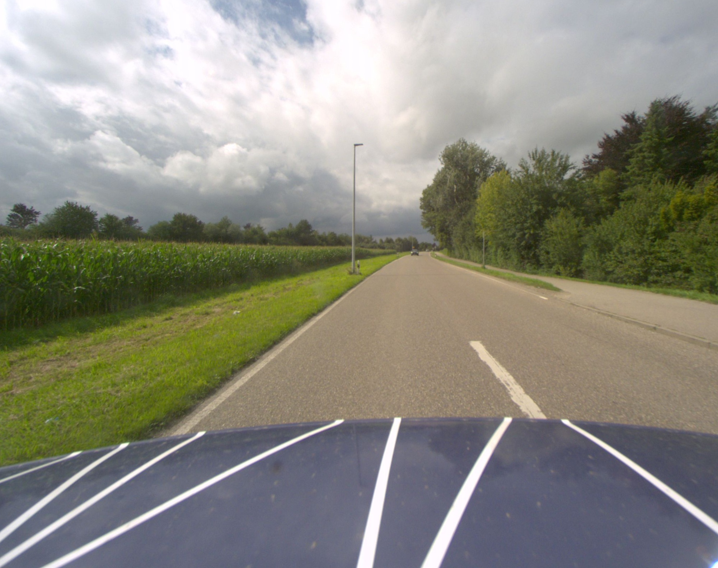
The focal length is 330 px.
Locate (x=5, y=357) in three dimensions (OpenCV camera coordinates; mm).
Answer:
(-6107, 1235, 6729)

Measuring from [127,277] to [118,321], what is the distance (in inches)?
89.7

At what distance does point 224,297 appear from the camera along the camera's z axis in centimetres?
1340

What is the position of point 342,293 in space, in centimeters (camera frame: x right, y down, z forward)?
(-52, 32, 1247)

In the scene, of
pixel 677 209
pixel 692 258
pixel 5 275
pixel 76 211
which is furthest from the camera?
pixel 76 211

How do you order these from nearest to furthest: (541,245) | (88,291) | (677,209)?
(88,291) < (677,209) < (541,245)

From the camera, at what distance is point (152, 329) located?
8730 millimetres

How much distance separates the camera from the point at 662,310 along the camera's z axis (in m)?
7.21

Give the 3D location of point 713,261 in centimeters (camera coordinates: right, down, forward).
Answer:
(1294, -78, 1032)

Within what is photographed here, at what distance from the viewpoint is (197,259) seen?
47.5ft

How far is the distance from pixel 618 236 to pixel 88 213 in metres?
94.3

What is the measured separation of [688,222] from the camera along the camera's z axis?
12.0 m

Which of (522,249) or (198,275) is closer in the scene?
(198,275)

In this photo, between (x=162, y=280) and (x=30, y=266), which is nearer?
(x=30, y=266)

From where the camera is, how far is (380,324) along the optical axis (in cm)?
756

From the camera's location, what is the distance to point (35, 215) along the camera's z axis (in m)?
80.7

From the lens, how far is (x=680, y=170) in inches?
857

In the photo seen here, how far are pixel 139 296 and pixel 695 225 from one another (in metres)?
21.4

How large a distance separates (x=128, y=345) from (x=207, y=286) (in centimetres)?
823

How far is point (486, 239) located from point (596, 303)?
102 feet

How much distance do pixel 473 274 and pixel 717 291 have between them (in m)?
10.5

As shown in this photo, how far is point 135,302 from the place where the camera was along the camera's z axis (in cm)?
1140

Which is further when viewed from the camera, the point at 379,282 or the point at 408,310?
the point at 379,282
